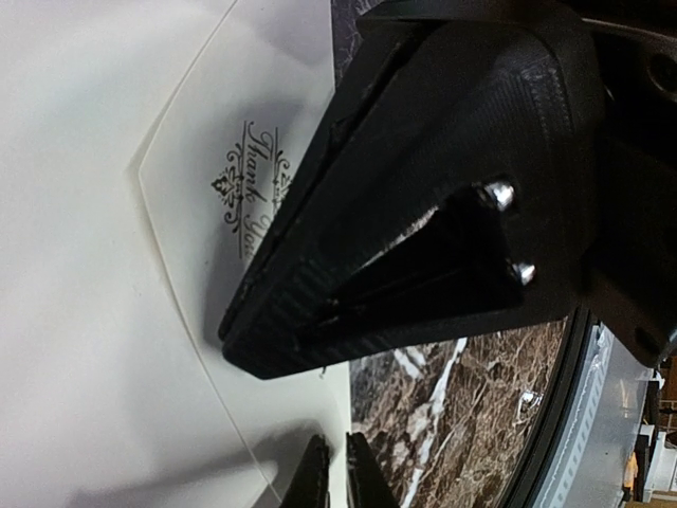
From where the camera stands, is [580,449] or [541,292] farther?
[580,449]

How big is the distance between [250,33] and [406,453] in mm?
149

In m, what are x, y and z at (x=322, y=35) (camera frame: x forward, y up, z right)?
(0.112, 0.077, -0.003)

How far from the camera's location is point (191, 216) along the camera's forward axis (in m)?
0.082

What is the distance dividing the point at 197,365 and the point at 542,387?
193mm

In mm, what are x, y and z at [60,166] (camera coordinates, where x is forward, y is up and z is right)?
(64, 20, -60)

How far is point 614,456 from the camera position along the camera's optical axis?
0.312 meters

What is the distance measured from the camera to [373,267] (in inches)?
3.47

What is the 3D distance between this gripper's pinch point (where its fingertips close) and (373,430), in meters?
0.020

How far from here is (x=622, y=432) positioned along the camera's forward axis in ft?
1.098

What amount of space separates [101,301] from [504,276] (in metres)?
0.086

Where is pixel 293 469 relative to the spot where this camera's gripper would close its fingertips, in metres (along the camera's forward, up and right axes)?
(-0.003, -0.006, -0.013)

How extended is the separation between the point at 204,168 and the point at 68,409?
0.215ft

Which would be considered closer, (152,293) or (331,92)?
(152,293)

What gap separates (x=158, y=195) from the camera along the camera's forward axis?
7.7 cm

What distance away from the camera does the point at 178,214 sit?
79 mm

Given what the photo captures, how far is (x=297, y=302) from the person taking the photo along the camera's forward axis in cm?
6.5

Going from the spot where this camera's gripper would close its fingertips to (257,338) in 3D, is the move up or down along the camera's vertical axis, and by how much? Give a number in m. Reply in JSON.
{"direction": "up", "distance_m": 0.037}

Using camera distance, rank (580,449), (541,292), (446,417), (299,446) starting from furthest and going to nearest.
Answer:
(580,449)
(446,417)
(299,446)
(541,292)

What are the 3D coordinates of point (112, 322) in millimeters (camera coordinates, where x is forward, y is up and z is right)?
(69, -15, -47)

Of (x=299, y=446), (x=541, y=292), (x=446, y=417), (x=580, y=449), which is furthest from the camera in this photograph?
(x=580, y=449)

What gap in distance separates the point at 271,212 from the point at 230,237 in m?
0.014

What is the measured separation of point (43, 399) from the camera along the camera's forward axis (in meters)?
0.057

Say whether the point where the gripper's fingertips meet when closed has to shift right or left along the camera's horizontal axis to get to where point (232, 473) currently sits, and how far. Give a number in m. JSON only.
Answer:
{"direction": "left", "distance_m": 0.027}

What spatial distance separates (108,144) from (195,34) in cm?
4.1

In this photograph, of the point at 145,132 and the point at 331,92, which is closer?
the point at 145,132

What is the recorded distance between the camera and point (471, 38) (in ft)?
0.137
